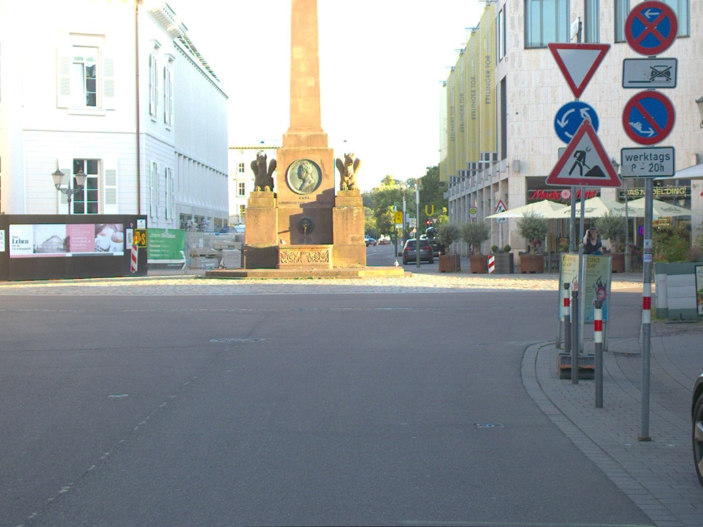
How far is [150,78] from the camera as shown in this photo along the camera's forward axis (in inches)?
2822

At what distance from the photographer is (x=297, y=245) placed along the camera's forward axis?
44.5m

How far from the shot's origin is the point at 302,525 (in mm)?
8086

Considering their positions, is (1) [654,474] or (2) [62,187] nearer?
(1) [654,474]

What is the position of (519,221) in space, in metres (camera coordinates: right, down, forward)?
(7.90, -1.94, 70.72)

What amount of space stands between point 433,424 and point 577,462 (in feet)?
7.22

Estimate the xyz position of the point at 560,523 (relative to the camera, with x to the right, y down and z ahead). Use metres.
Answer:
(1.13, 1.40, 8.12)

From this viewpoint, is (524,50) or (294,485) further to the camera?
(524,50)

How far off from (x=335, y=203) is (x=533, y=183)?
2761 centimetres

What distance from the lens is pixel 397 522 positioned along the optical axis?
8.23 m

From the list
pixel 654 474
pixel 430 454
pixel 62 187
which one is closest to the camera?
pixel 654 474

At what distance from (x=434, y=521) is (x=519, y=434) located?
11.7 ft

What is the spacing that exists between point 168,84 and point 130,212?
22.6 ft

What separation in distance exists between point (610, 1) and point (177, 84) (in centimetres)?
2294

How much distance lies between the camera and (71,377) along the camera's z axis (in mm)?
16394

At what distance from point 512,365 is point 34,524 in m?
10.2

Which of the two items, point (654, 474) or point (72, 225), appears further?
point (72, 225)

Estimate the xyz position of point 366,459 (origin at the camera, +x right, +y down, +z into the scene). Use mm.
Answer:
(105, 1354, 10481)

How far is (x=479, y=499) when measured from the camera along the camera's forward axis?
29.3 feet

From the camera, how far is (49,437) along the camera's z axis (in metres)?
11.6

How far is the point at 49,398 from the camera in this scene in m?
14.5

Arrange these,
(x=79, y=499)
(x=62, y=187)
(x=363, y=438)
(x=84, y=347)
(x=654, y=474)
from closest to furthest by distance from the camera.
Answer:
(x=79, y=499), (x=654, y=474), (x=363, y=438), (x=84, y=347), (x=62, y=187)

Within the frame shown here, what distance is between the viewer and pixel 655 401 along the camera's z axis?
1422 cm
